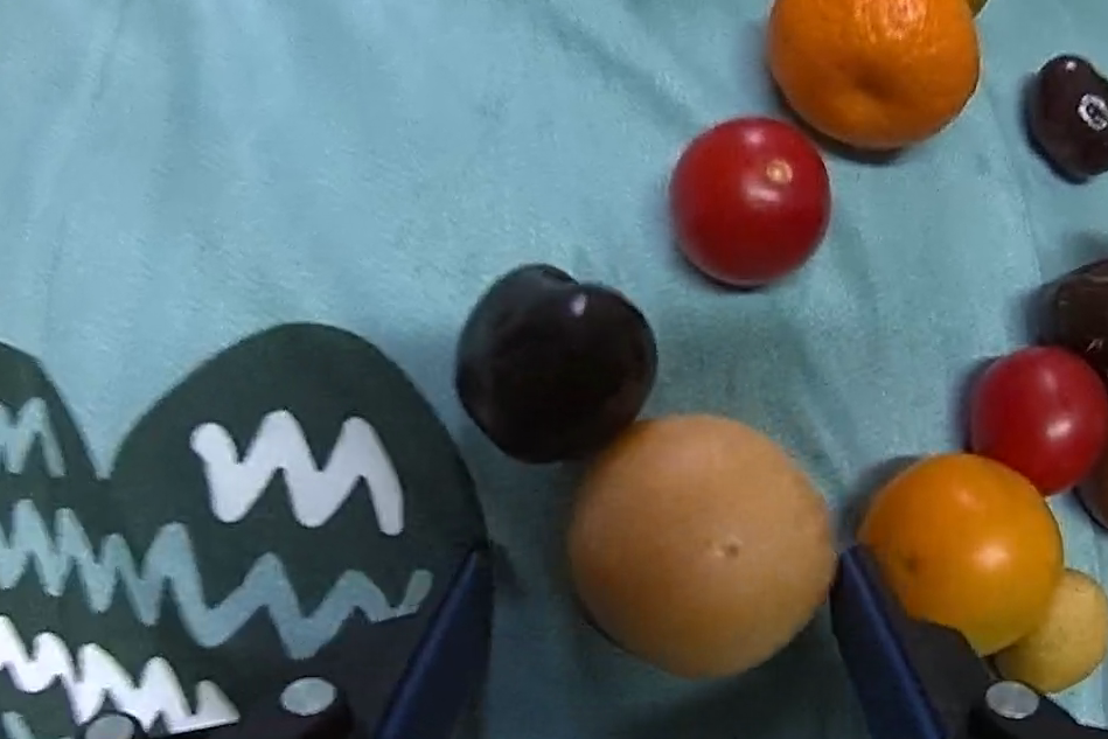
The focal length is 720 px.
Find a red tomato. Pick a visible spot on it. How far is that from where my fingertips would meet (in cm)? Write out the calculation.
Where the fingertips would meet: at (657, 561), depth ≈ 13.1 cm
Red tomato: at (750, 201), depth ≈ 11.9 cm
Forward = object depth - fingertip depth = 11.9 - 13.1 = -1.2 cm
Right of the fingertips ≈ 1.6 cm
Down from the fingertips ≈ -6.4 cm
Straight-line distance = sqrt(forward^2 + right^2 + down^2) = sqrt((-1.2)^2 + 1.6^2 + (-6.4)^2) = 6.7 cm
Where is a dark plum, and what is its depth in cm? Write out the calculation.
Pixel: (554, 362)
Opposite edges: (459, 335), (645, 404)
Span in the image = sqrt((645 - 459)^2 + (404 - 335)^2) = 198 px
Real span ≈ 3.2 cm
Depth = focal length * real span / span in the image = 720 * 3.2 / 198 = 11.6 cm
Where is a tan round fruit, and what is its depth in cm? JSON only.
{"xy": [699, 545], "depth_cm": 10.3}
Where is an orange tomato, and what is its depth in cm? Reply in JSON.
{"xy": [961, 551], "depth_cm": 10.8}
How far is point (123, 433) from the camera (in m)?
0.110
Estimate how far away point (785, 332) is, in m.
0.141
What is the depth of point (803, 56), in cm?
13.1
